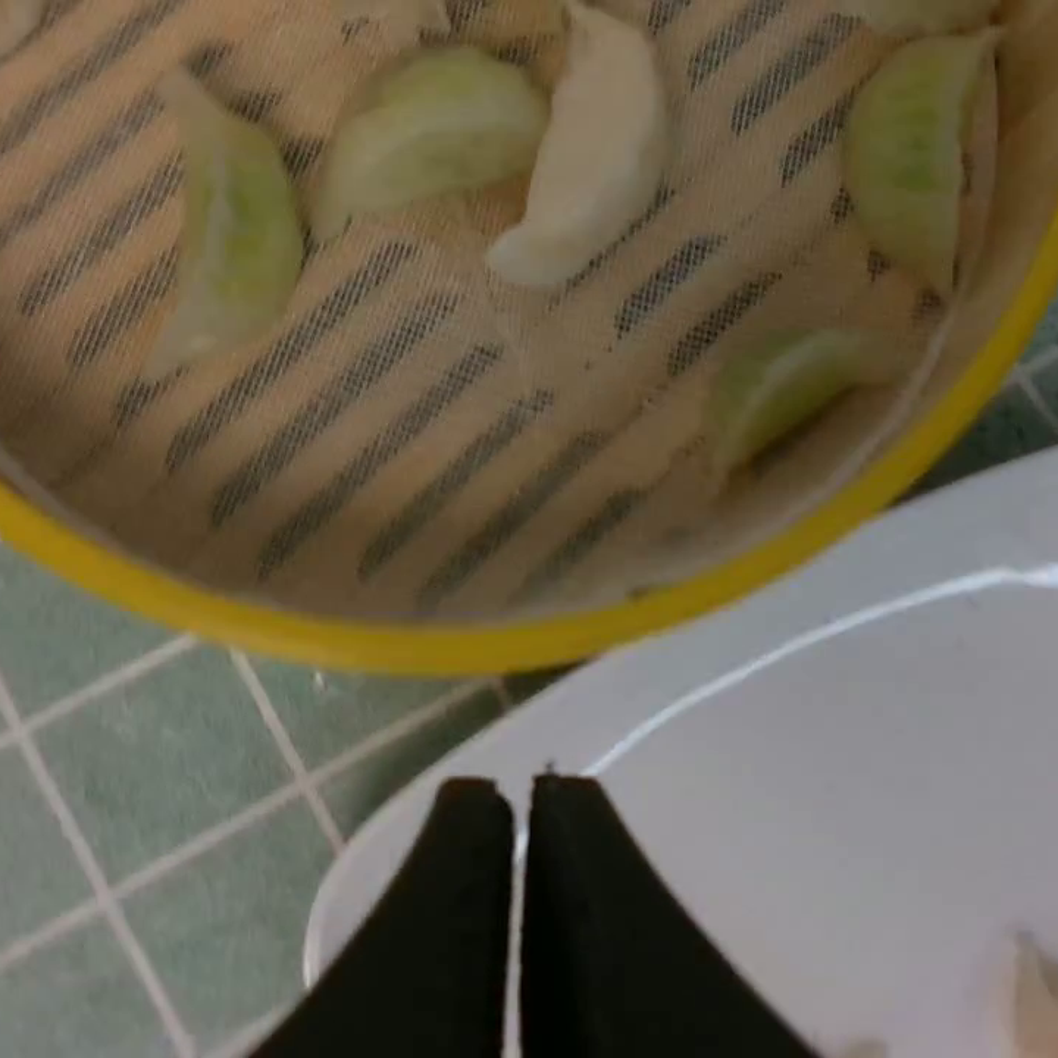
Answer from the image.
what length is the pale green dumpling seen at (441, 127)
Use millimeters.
46 mm.
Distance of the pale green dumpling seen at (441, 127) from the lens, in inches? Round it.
10 in or so.
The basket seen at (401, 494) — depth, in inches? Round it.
Roughly 10 in.
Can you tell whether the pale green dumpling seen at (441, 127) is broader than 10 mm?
yes
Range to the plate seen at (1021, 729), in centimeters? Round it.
About 29 cm.
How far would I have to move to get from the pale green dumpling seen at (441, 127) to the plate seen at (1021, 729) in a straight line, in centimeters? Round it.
Just about 18 cm.
